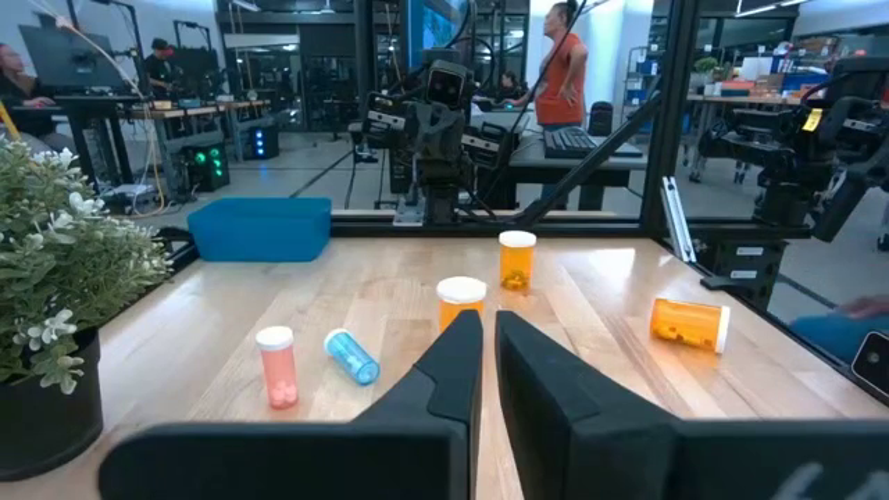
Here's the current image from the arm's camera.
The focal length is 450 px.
To place the small orange medicine bottle at (689, 324) at the light blue bottle at (353, 359), which direction across the image would it travel, left or right?
(A) left (B) right
(A) left
Gripper should close in on the light blue bottle at (353, 359). Down or up in the image?
(A) up (B) down
(B) down
